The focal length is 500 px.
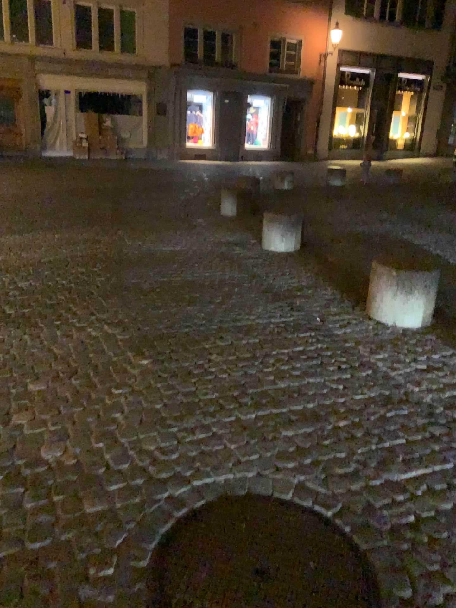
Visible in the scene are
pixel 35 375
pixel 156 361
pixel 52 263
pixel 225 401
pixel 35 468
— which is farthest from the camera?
pixel 52 263

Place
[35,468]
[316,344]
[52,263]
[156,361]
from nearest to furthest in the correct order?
1. [35,468]
2. [156,361]
3. [316,344]
4. [52,263]

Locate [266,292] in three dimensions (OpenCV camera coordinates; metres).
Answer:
(0.34, -0.04, 4.33)

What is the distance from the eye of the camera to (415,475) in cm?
214

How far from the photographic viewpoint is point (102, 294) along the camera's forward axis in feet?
13.2

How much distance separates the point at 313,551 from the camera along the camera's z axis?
1729 millimetres

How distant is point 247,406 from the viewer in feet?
8.48

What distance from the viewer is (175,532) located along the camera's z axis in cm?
177

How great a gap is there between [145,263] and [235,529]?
3.43 meters

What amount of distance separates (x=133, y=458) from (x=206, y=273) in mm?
2785

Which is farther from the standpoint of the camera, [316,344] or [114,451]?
[316,344]

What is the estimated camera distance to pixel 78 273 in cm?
452

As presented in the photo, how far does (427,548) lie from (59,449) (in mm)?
1504

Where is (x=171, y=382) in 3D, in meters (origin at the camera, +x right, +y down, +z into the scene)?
(-0.31, 0.47, 2.76)

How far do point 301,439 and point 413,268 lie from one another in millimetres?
2059

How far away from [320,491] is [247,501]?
307 mm

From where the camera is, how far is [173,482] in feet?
6.59

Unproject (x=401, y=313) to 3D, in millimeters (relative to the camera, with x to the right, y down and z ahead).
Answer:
(1299, 121, 3744)

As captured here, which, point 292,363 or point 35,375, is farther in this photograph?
point 292,363

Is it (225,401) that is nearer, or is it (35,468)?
(35,468)

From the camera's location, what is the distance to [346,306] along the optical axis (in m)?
4.13

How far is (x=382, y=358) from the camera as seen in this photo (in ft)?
10.6

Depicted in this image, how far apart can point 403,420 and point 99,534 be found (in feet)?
5.18
